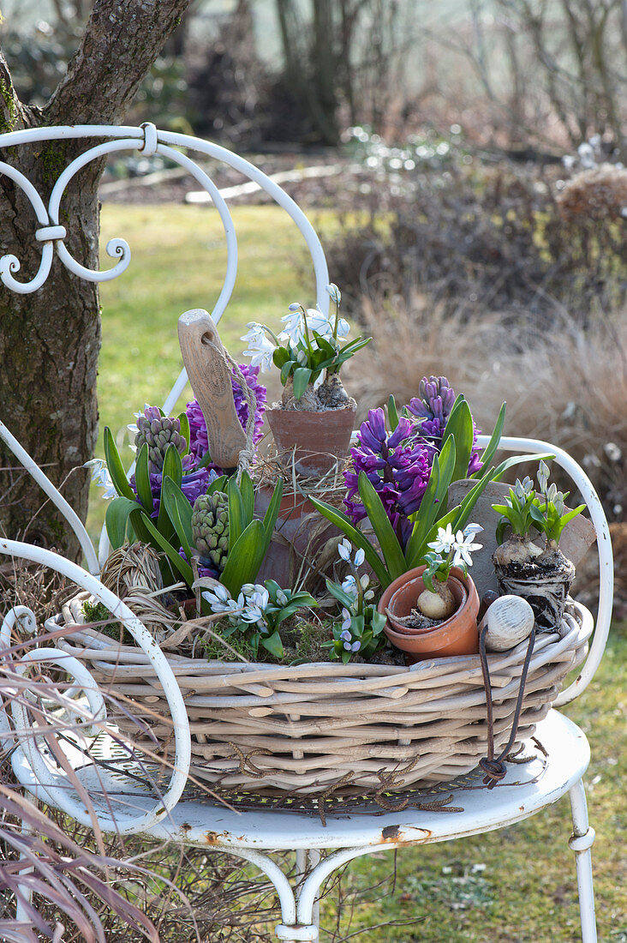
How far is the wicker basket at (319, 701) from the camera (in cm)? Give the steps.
Opposite edges: (47, 624), (592, 634)
Physical size ≈ 39.6 cm
Size in the image = sqrt((592 - 47)^2 + (634 - 624)^2) = 545 px
Focal length ≈ 2740 px
Distance = focal length * physical size / size in the image = 2740 * 39.6 / 545 = 199.1 cm
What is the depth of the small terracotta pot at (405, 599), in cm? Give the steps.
Opposite edges: (377, 609), (479, 609)
Physical size ≈ 7.4 cm
Size in the image = 479 - 377 = 102 px
Distance = focal length * physical size / size in the image = 2740 * 7.4 / 102 = 198.8 cm
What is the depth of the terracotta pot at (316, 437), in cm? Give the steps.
Opposite edges: (266, 415), (355, 415)
Physical size ≈ 7.0 cm
Size in the image = 355 - 266 = 89 px
Distance = focal length * physical size / size in the image = 2740 * 7.0 / 89 = 215.5 cm
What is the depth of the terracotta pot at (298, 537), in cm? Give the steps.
Opposite edges: (291, 493), (291, 587)
Physical size ≈ 7.3 cm
Size in the image = 587 - 493 = 94 px
Distance = focal length * physical size / size in the image = 2740 * 7.3 / 94 = 212.8 cm
